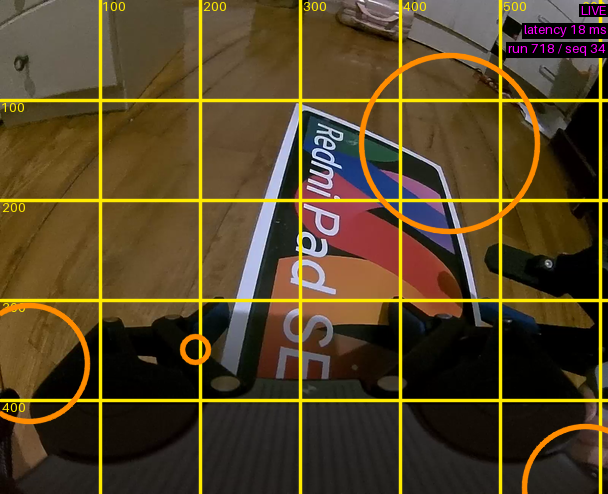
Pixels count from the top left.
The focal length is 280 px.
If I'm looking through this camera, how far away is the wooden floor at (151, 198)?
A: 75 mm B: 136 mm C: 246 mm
C
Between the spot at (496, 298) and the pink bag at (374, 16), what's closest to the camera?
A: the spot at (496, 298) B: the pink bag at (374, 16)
A
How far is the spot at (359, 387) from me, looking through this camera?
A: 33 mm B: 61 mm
B
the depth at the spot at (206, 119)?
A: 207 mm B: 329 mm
B
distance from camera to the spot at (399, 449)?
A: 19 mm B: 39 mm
B
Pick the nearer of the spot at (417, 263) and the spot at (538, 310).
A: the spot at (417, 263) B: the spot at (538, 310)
A
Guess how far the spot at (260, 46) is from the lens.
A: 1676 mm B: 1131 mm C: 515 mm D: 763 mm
C
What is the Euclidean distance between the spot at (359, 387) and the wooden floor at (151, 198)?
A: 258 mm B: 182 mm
A
